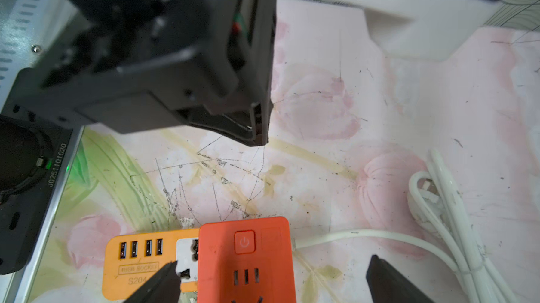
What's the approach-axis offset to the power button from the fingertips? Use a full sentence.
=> The forward offset of the power button from the gripper's fingertips along the gripper's axis is 3.2 centimetres.
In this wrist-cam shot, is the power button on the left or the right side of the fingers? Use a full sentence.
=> The power button lies to the gripper's left.
